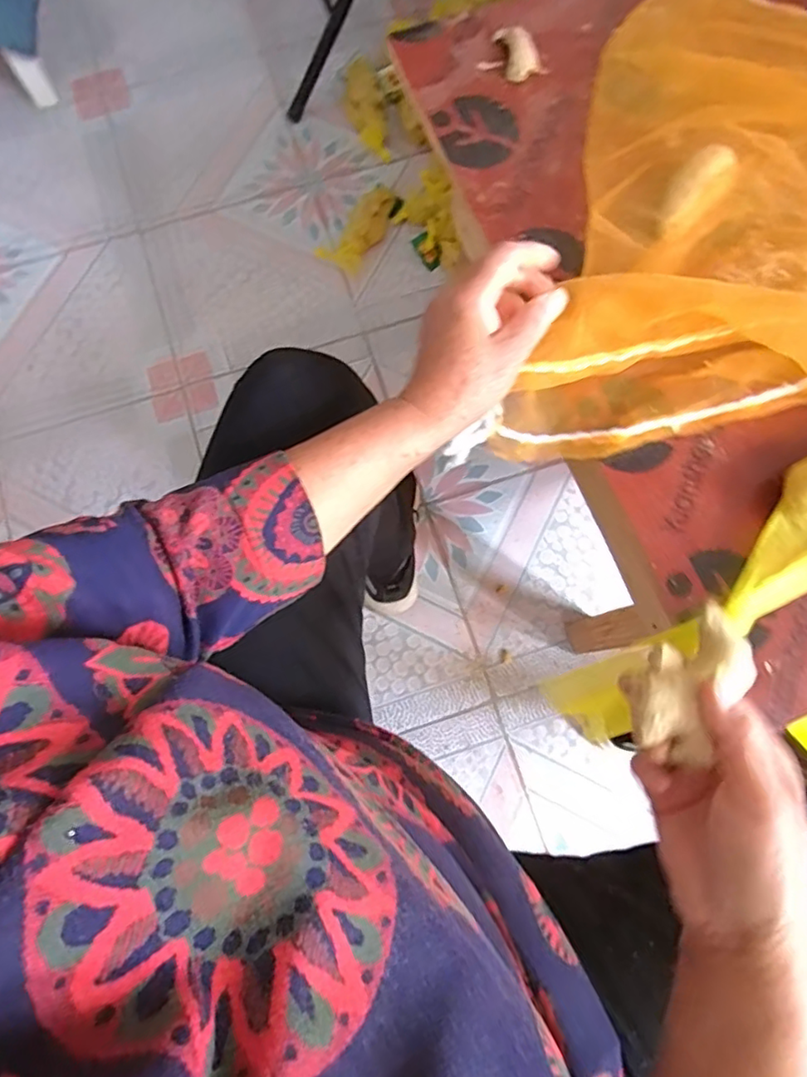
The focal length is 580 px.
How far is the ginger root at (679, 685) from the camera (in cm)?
29.5
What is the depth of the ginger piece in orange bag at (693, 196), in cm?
42.8
